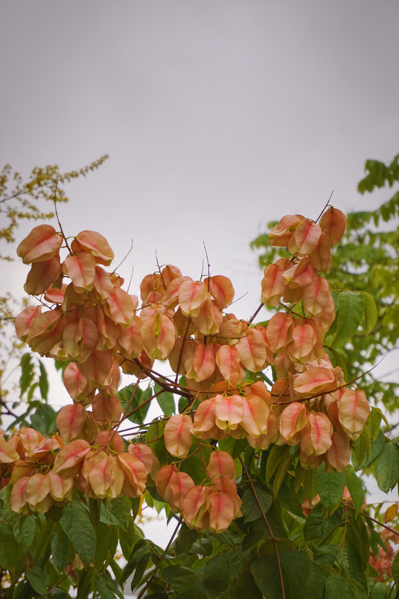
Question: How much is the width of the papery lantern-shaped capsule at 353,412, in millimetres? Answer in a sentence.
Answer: The width of the papery lantern-shaped capsule at 353,412 is 29 millimetres.

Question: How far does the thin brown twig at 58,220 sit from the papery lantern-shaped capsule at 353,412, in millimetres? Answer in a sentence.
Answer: The distance separating the papery lantern-shaped capsule at 353,412 and the thin brown twig at 58,220 is roughly 330 millimetres.

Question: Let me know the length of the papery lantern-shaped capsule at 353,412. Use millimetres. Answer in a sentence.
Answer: The maximum extent of the papery lantern-shaped capsule at 353,412 is roughly 46 millimetres.

